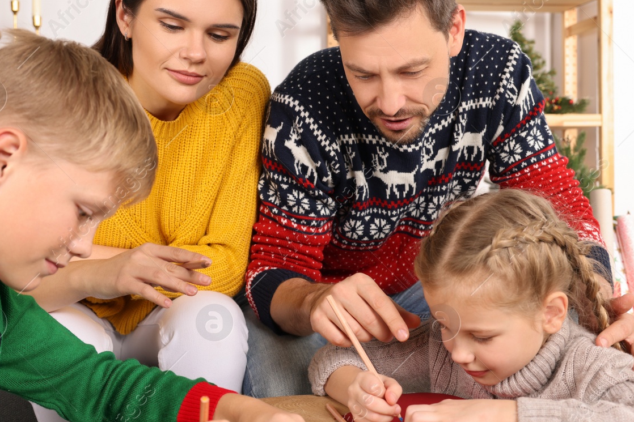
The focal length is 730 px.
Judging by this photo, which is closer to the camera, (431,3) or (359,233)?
(431,3)

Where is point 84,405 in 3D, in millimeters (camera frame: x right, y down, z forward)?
(-295, 247, 936)

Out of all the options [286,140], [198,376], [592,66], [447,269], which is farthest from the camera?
[592,66]

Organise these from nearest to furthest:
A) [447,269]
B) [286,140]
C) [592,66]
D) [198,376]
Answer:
1. [447,269]
2. [198,376]
3. [286,140]
4. [592,66]

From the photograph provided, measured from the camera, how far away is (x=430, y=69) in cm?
123

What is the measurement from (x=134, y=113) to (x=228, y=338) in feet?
1.76

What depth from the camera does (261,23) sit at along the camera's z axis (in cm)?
285

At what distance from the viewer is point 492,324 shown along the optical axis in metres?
0.95

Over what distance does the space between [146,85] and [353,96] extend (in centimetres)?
40

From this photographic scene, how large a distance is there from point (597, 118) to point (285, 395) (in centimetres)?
200

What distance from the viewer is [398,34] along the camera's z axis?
3.91 ft

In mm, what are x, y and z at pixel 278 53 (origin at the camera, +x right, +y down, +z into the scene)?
(-150, -619, 2881)

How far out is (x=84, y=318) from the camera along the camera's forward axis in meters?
1.22

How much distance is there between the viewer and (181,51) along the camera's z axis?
1359mm

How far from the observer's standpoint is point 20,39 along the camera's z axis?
0.80 m

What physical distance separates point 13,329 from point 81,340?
4.7 inches

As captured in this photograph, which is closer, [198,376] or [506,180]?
[198,376]

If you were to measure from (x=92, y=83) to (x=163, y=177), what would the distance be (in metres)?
0.65

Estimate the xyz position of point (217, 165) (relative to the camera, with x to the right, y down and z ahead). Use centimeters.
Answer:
(-19, -9, 143)

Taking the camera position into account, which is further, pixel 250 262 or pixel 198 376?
pixel 250 262

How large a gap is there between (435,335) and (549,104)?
1.85 metres

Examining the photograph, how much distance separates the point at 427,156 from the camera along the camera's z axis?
142 cm

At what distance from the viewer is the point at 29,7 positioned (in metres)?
2.62
